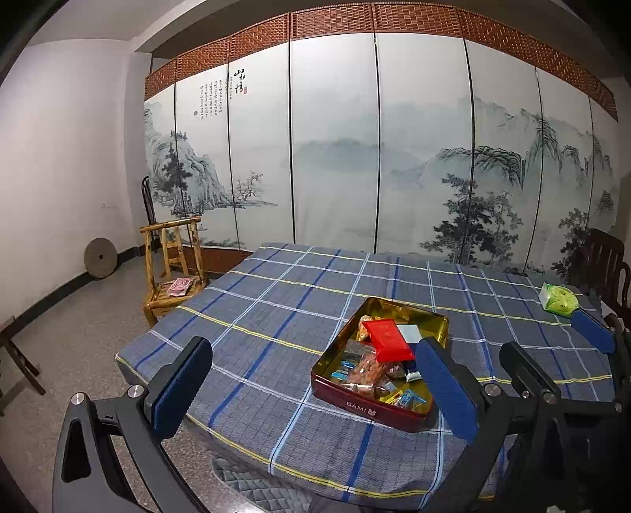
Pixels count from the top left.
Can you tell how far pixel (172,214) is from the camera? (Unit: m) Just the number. 1.821
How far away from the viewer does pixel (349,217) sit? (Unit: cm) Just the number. 132.2
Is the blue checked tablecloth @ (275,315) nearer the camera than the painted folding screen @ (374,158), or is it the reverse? blue checked tablecloth
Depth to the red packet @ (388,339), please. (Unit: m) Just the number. 0.366
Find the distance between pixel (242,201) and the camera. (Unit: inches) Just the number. 61.5
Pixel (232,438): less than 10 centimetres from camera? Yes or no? No.
